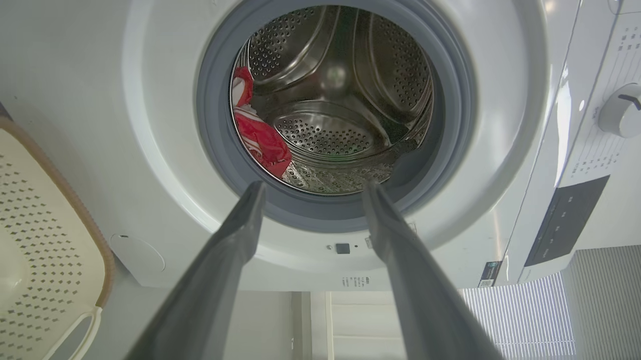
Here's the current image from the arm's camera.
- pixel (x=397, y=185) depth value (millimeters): 389
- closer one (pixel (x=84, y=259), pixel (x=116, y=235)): pixel (x=84, y=259)
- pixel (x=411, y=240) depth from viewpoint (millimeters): 75
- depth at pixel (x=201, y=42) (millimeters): 280
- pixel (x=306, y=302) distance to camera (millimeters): 1732
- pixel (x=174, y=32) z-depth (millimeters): 275
